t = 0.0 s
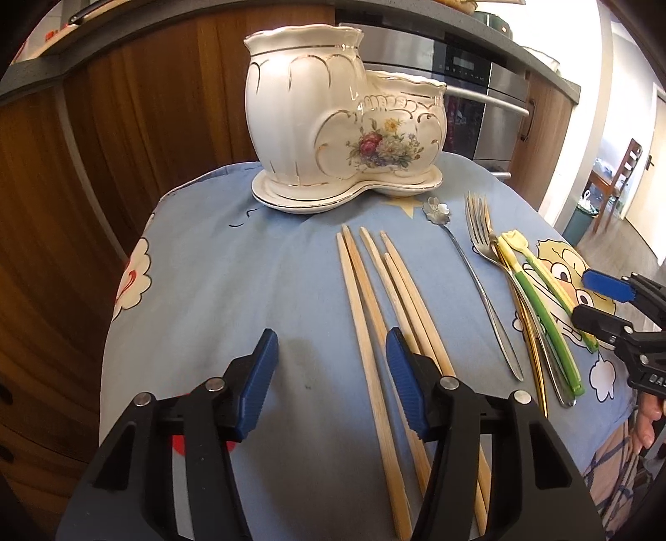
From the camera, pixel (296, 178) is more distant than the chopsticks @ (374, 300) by 3.1 cm.
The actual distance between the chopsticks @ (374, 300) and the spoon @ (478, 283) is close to 7.9 cm.
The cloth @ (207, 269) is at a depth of 16.2 cm.
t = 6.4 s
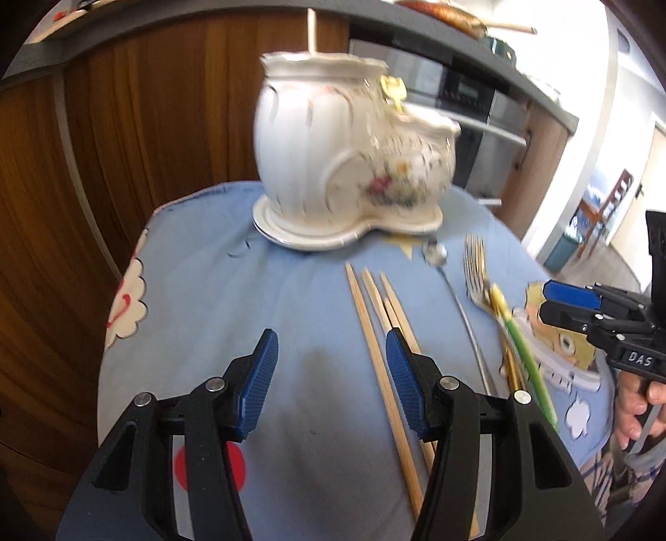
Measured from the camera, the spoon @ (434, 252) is 22.3 cm away.
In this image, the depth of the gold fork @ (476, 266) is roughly 22.1 cm.
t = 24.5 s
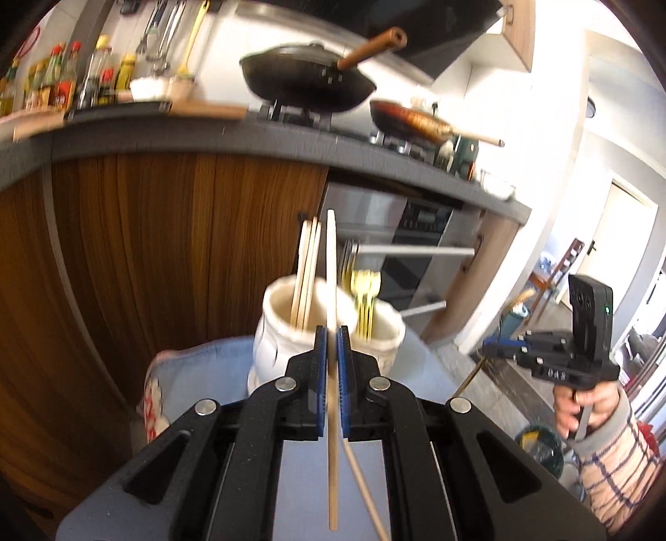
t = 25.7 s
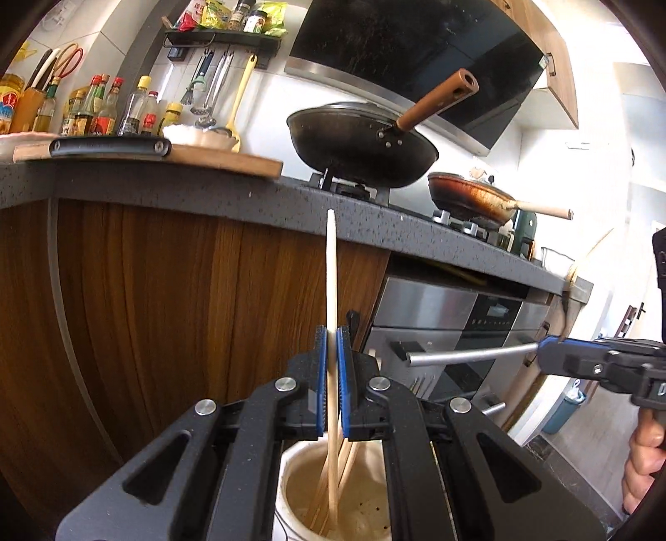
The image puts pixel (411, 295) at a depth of 36.1 cm.
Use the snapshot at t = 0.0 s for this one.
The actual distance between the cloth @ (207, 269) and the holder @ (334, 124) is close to 12.9 cm.
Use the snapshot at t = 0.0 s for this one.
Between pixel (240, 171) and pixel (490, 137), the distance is 65.7 cm.
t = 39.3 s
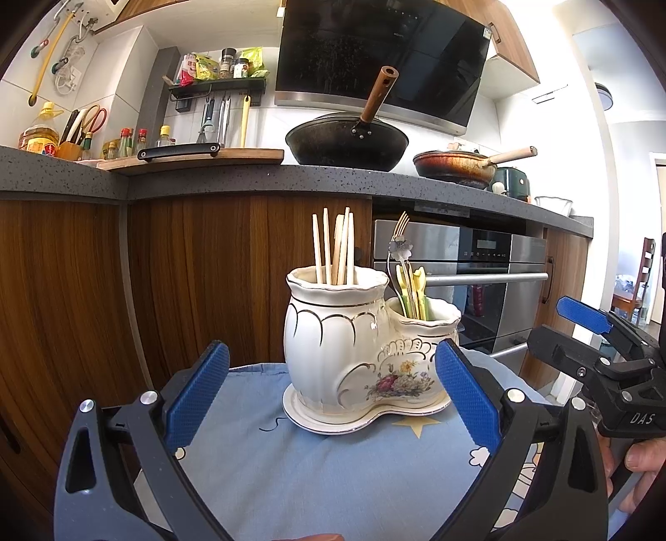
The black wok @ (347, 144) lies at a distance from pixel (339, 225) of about 41.7 cm.
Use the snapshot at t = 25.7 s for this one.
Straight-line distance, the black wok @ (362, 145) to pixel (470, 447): 47.4 cm.
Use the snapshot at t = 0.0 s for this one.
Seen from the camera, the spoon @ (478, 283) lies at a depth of 15.9 cm.
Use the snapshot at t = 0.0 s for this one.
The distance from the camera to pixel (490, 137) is 52.9 cm.
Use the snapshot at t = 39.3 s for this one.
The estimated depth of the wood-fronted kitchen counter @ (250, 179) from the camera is 37.6 cm.
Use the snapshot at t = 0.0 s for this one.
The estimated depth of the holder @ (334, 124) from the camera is 14.6 cm.
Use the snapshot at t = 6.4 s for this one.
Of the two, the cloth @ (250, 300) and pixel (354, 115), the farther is the cloth @ (250, 300).
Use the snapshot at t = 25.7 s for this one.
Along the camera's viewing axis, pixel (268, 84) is 66.5 cm out.
